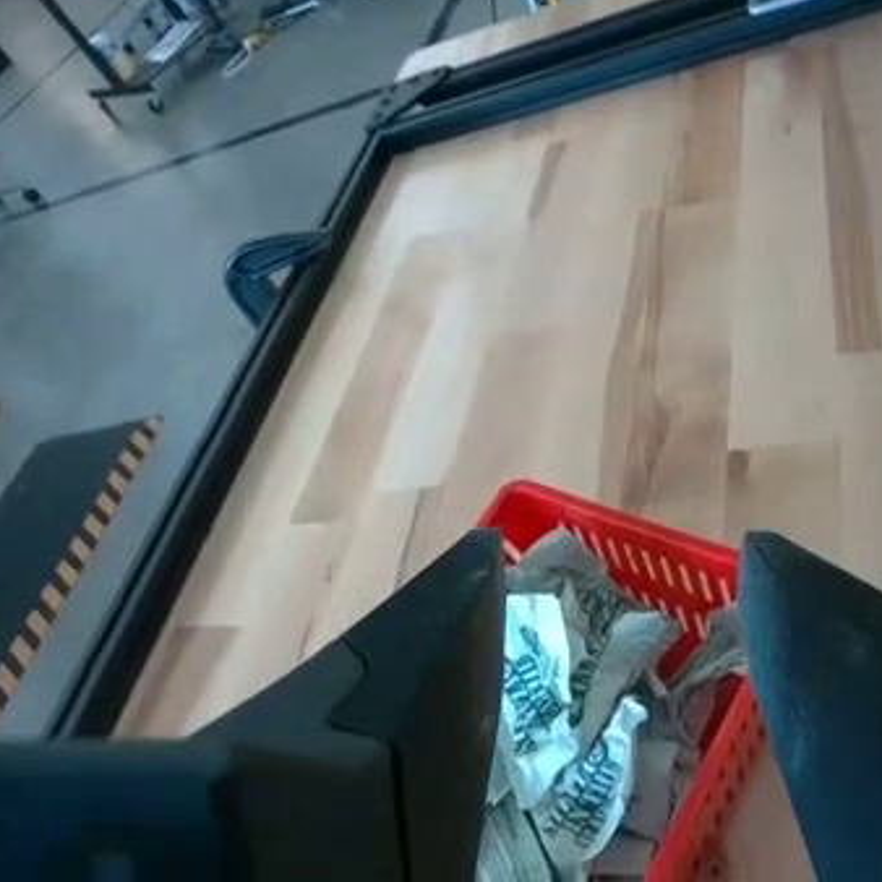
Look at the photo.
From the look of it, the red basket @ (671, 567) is 26 cm from the camera.
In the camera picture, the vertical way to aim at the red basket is down.
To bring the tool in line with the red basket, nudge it right.
